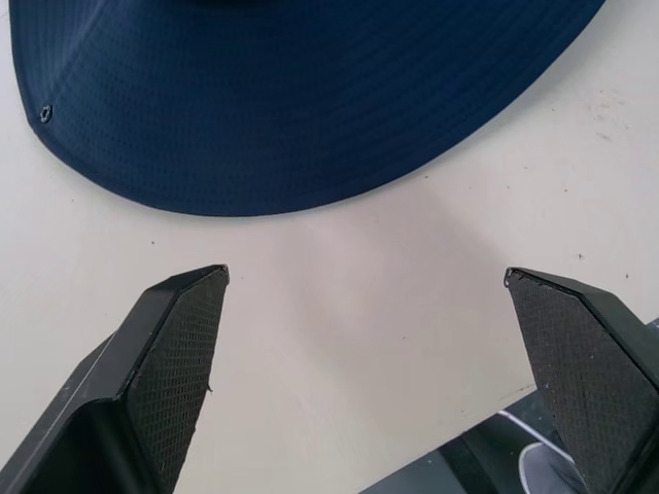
Tell me which of the point at (144,461) and the point at (554,93) sits nearer to the lens. Reply in plain English. Answer: Depth-wise, of the point at (144,461) and the point at (554,93), the nearer is the point at (144,461).
Distance of the point at (400,124) from the lens (centimetres)? Roughly is fine. Reply in plain English. Answer: The scene depth at the point at (400,124) is 17 centimeters.
Pick the farther one: the point at (531,171) or the point at (527,292). Reply in plain English. Answer: Comparing how far the point at (531,171) and the point at (527,292) are from the camera, the farther is the point at (531,171).
How do the point at (157,300) and the point at (392,209) compare, which is closer to the camera? Reply in plain English. Answer: Of the point at (157,300) and the point at (392,209), the one in front from the camera's view is the point at (157,300).
How far apart are the point at (392,209) and the point at (527,292) in real space, point to point (centimetres)? Roughly is fine. Reply in plain English. Answer: The vector from the point at (392,209) to the point at (527,292) has a length of 8 centimeters.
Any idea how far the point at (531,171) is from the point at (157,300) (centimetres)? Roughly is fine. Reply in plain English. Answer: The distance from the point at (531,171) to the point at (157,300) is 15 centimeters.
